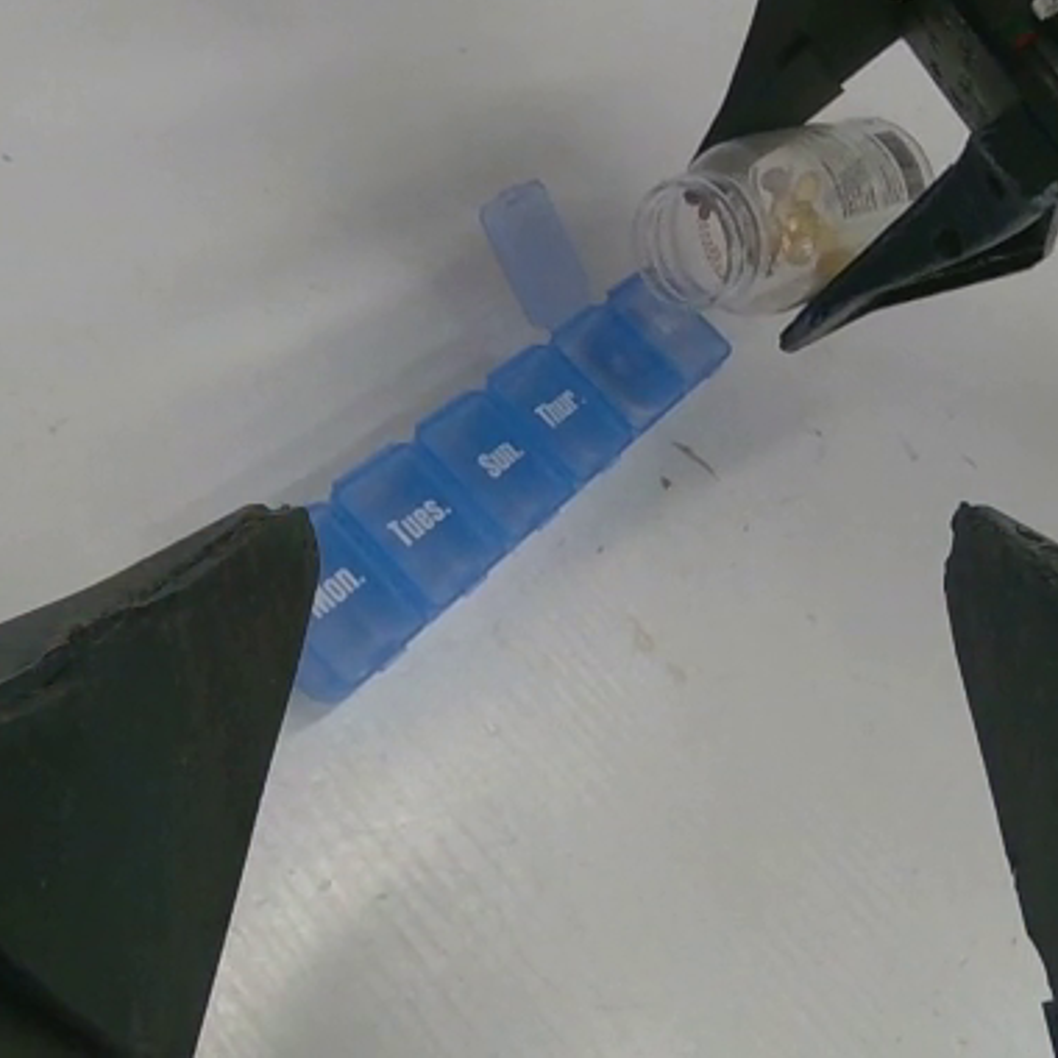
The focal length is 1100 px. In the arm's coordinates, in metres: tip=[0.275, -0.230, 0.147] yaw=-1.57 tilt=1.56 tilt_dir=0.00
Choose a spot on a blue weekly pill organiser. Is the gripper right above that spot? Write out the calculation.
Blue weekly pill organiser: pixel (413, 527)
Going straight down, the gripper lands at: (353, 812)
Gap right in the picture ≈ -0.003 m
Gap up in the picture ≈ 0.058 m
Picture right, in the arm's axes = (cos(yaw), sin(yaw)) = (cos(-1.57), sin(-1.57)) = (0.001, -1.000)
Picture up, in the arm's axes = (-sin(yaw), cos(yaw)) = (1.000, 0.001)
Move = gap right * picture right + gap up * picture up = -0.003 * (0.001, -1.000) + 0.058 * (1.000, 0.001) = (0.058, 0.003) m
Goal = tip + move = (0.275, -0.230) + (0.058, 0.003) = (0.333, -0.227) m
Distance to move = sqrt(0.058^2 + 0.003^2) = 0.058 m
Lined up (within 0.02 m)? 0.058 >= 0.02, so no
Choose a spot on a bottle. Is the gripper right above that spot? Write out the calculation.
Bottle: pixel (772, 210)
Going straight down, the gripper lands at: (353, 812)
Gap right in the picture ≈ 0.064 m
Gap up in the picture ≈ 0.143 m
Picture right, in the arm's axes = (cos(yaw), sin(yaw)) = (cos(-1.57), sin(-1.57)) = (0.001, -1.000)
Picture up, in the arm's axes = (-sin(yaw), cos(yaw)) = (1.000, 0.001)
Move = gap right * picture right + gap up * picture up = 0.064 * (0.001, -1.000) + 0.143 * (1.000, 0.001) = (0.143, -0.064) m
Goal = tip + move = (0.275, -0.230) + (0.143, -0.064) = (0.418, -0.294) m
Distance to move = sqrt(0.143^2 + (-0.064)^2) = 0.157 m
Lined up (within 0.02 m)? 0.157 >= 0.02, so no
